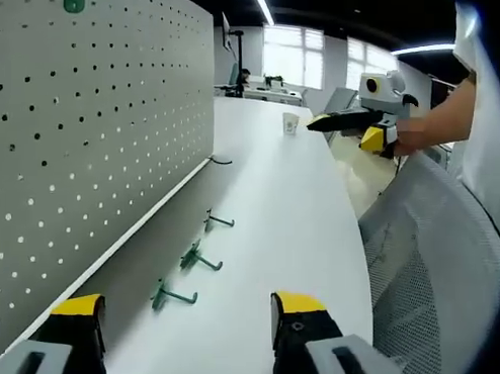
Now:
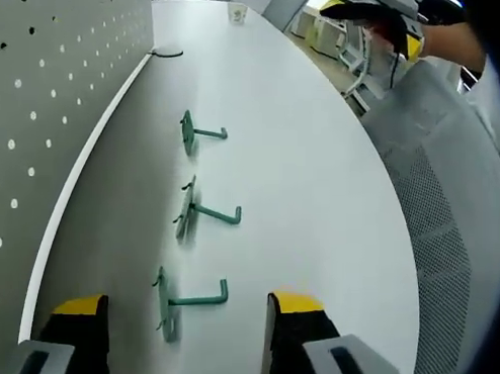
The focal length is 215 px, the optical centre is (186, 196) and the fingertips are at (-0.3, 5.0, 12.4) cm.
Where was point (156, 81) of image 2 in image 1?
[205, 181]
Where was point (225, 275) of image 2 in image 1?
[199, 292]
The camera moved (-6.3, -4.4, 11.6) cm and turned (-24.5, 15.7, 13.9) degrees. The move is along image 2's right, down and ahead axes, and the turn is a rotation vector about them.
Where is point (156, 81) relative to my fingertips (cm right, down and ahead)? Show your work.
Same point in image 1: (205, 181)
Lens distortion: too large to triangulate
Estimated depth ≈ 26.1 cm
Right of the camera ≈ -4.2 cm
Down from the camera ≈ -15.8 cm
Offset = (right, down, depth) - fingertips = (-4.2, -15.8, 26.1) - (-0.3, 5.0, 12.4) = (-3.9, -20.8, 13.7) cm
Between the fingers? no
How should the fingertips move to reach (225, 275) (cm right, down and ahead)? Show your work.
Same point in image 1: (199, 292)
Lens distortion: small
Corrected for the turn = (199, 292) rotated by (24.5, -15.7, -13.9) degrees = (151, 197)
Parallax in y = 197 - 275 = -78 px
Pixels from centre = 197 - 196 = 1 px
Depth = (focal length · move down - pixels from centre · move ahead) / parallax = (215 · (-4.4) - 1 · 11.6) / (-78) = (-946 - 11.6) / (-78) = -957.6 / (-78) = 12.3 cm
Right of the camera ≈ 2.3 cm
Down from the camera ≈ 4.8 cm
Offset = (right, down, depth) - fingertips = (2.3, 4.8, 12.3) - (-0.3, 5.0, 12.4) = (2.6, -0.2, -0.1) cm
Between the fingers? maybe
